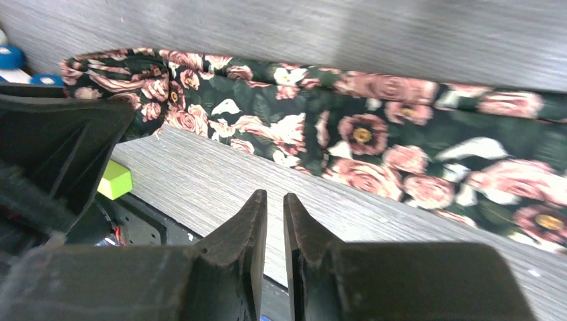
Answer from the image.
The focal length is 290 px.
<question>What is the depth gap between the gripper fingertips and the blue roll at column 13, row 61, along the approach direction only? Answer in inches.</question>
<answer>Close to 6.8 in.</answer>
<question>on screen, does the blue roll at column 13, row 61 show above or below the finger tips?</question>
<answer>In the picture, the blue roll at column 13, row 61 is above the finger tips.</answer>
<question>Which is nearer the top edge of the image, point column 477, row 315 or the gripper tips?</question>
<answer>The gripper tips are closer to the top edge than point column 477, row 315.</answer>
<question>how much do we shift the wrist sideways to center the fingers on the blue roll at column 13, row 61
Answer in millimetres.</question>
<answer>255 mm to the left or so.</answer>
